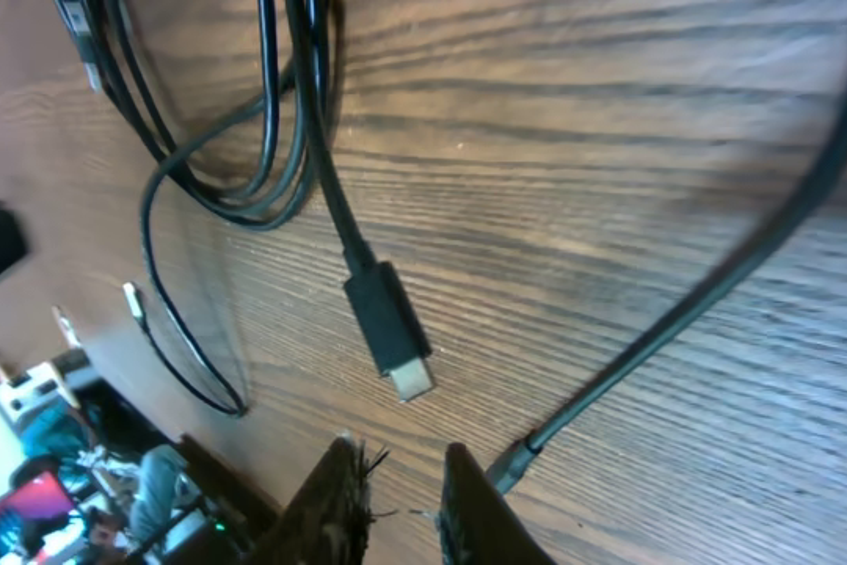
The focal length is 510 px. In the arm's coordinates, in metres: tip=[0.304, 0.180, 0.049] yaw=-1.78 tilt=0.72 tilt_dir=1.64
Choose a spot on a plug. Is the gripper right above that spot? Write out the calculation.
Plug: at (378, 298)
Spot straight below the gripper: (558, 317)
Gap right in the picture ≈ -0.021 m
Gap up in the picture ≈ 0.021 m
Picture right, in the arm's axes = (cos(yaw), sin(yaw)) = (cos(-1.78), sin(-1.78)) = (-0.208, -0.978)
Picture up, in the arm's axes = (-sin(yaw), cos(yaw)) = (0.978, -0.208)
Move = gap right * picture right + gap up * picture up = -0.021 * (-0.208, -0.978) + 0.021 * (0.978, -0.208) = (0.025, 0.016) m
Target = tip + move = (0.304, 0.180) + (0.025, 0.016) = (0.329, 0.196) m
Distance to move = sqrt(0.025^2 + 0.016^2) = 0.030 m
Lined up (within 0.02 m)? 0.030 >= 0.02, so no
